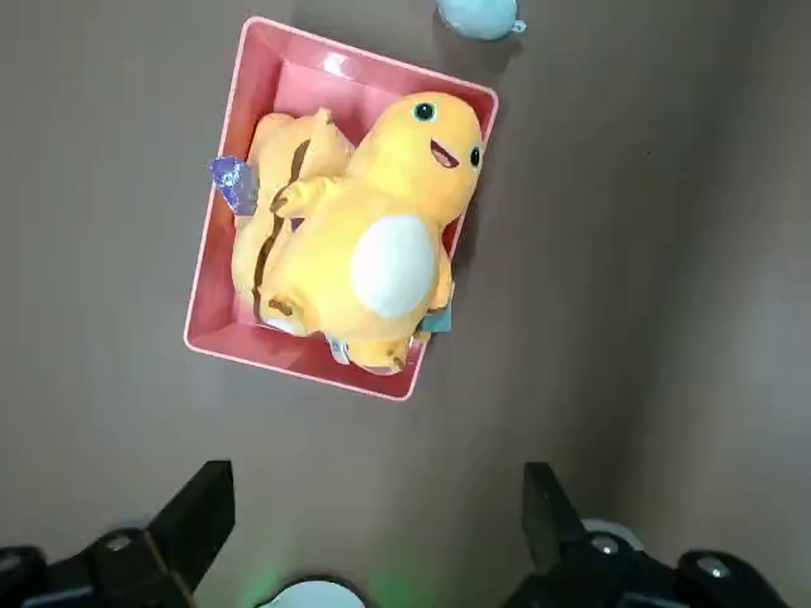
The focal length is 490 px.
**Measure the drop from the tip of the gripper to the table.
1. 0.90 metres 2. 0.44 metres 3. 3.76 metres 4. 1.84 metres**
2

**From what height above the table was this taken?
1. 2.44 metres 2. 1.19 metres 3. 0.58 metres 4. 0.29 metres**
3

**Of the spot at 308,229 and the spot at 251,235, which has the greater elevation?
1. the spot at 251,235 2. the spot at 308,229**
2

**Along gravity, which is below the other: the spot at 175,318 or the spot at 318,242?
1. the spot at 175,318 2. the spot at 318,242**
1

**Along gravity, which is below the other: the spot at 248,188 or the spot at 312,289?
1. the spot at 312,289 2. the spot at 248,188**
2

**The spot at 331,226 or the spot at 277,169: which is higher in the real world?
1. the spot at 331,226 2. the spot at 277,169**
1

